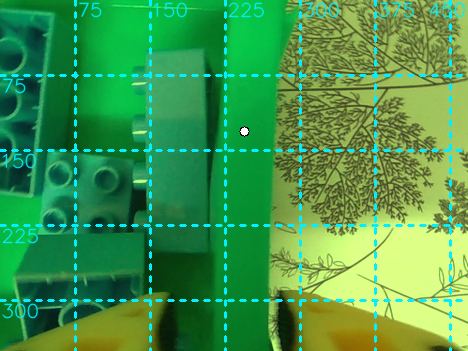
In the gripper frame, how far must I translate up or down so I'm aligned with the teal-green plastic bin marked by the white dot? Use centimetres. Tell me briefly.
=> Target offset 4.9 centimetres up.
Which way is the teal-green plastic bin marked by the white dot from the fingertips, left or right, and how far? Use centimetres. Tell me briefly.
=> Around 0.3 centimetres right.
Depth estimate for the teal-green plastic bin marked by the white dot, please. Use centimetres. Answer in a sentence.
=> It's roughly 6.7 centimetres from the lens.
